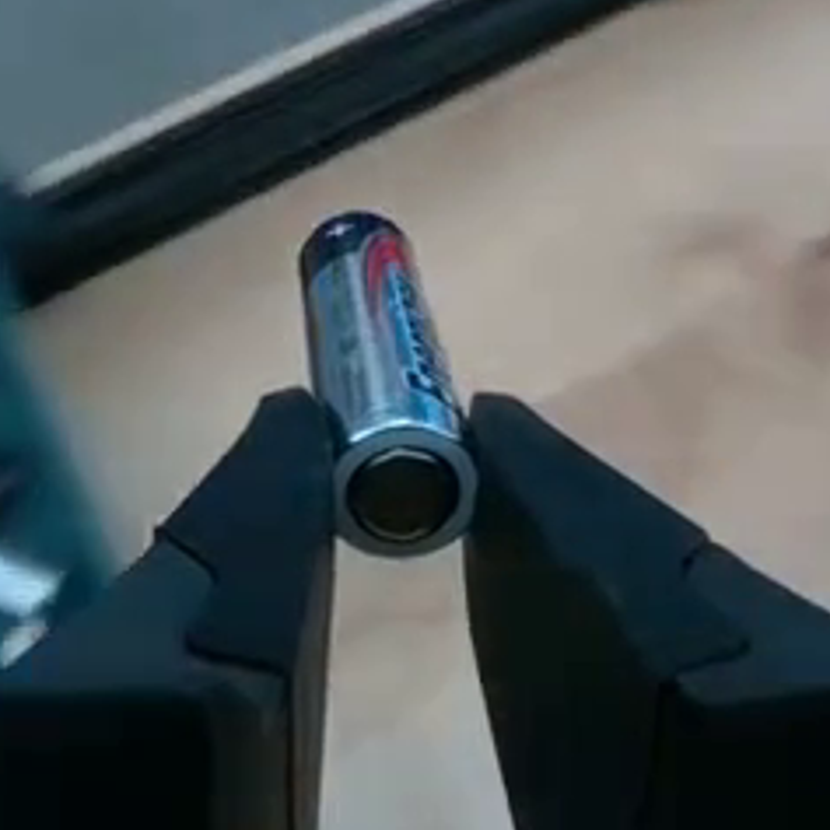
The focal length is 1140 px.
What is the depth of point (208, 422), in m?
0.276
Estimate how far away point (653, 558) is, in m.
0.072
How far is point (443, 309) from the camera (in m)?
0.287
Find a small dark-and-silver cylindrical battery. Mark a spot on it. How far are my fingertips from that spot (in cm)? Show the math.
Where the fingertips would meet: pixel (400, 457), depth ≈ 11.0 cm
Small dark-and-silver cylindrical battery: pixel (404, 478), depth ≈ 9.6 cm
Forward = object depth - fingertip depth = 9.6 - 11.0 = -1.4 cm
Right of the fingertips ≈ -0.1 cm
Down from the fingertips ≈ -0.1 cm
Total distance = √(forward² + right² + down²) = √((-1.4)² + (-0.1)² + (-0.1)²) = 1.4 cm
